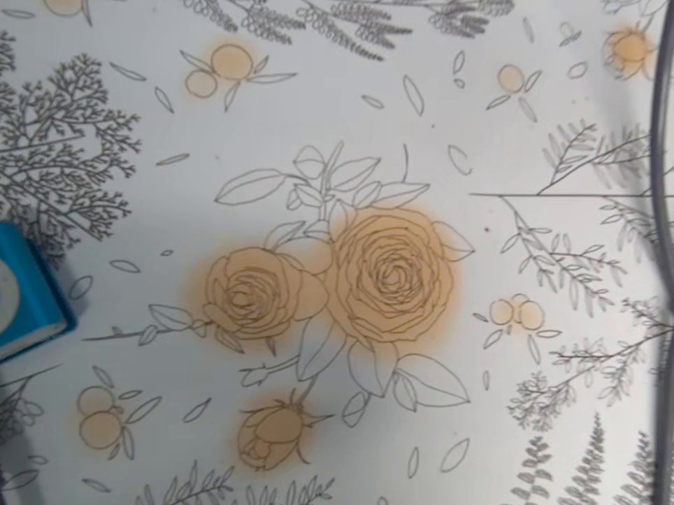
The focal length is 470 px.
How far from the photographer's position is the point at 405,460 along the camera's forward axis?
0.461ft

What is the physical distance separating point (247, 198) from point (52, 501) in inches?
3.68

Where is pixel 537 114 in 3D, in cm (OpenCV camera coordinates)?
(6.9, -4.5, 15.8)

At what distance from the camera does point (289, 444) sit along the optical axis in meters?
0.144

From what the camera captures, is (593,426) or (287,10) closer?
(593,426)

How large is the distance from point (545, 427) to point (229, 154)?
0.419 ft

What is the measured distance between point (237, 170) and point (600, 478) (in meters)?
0.149

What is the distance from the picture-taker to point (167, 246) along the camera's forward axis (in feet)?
0.513

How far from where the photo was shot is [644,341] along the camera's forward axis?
142 mm

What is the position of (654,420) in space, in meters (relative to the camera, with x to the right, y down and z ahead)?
(0.109, 0.054, 0.137)

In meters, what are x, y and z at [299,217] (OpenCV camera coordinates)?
(-0.009, -0.009, 0.156)

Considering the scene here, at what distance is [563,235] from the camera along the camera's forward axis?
15.0 centimetres

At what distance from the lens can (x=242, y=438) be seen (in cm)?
14.5

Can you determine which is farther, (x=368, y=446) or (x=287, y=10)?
(x=287, y=10)

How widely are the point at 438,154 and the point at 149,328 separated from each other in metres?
0.099

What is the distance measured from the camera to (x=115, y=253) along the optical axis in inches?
6.18

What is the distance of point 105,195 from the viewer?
0.160m

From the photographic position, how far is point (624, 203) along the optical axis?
151 millimetres

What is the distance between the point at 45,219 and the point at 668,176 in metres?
0.198

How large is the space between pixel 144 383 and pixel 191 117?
0.074 meters
